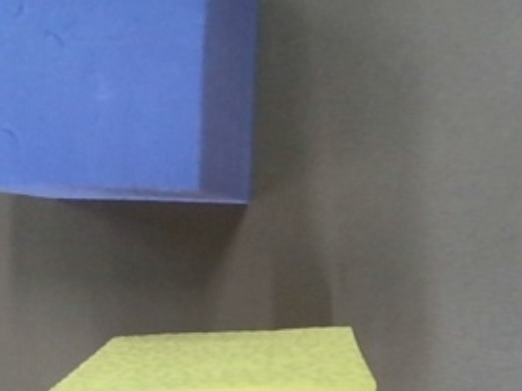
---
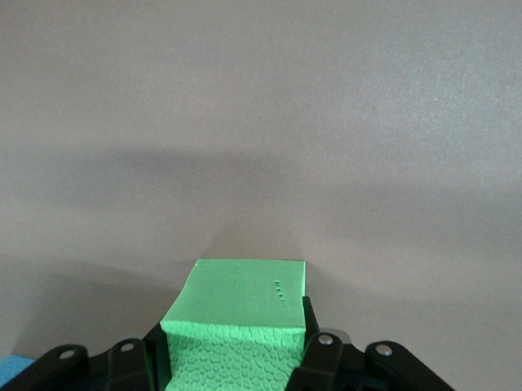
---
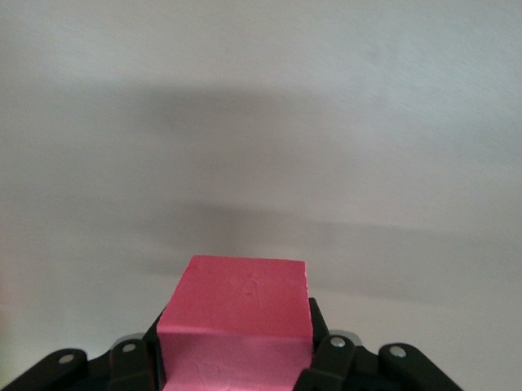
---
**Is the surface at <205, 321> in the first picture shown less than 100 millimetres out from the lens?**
no

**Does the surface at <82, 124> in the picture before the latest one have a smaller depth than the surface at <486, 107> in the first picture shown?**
yes

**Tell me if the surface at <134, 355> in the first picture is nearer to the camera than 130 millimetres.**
no

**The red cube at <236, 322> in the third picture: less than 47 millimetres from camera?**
no

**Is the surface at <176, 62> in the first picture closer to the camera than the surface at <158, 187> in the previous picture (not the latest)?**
yes

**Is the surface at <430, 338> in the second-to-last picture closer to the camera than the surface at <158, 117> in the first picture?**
no

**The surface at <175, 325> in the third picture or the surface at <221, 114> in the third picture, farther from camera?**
the surface at <221, 114> in the third picture

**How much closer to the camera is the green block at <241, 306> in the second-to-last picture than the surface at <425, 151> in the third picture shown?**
94 millimetres

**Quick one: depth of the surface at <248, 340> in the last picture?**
110 millimetres

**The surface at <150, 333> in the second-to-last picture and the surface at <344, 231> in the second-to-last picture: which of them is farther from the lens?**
the surface at <344, 231> in the second-to-last picture

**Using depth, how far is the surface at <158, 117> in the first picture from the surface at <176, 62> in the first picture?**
11 millimetres

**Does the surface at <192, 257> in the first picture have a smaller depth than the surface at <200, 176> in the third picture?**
yes

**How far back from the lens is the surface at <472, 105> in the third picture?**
219 millimetres

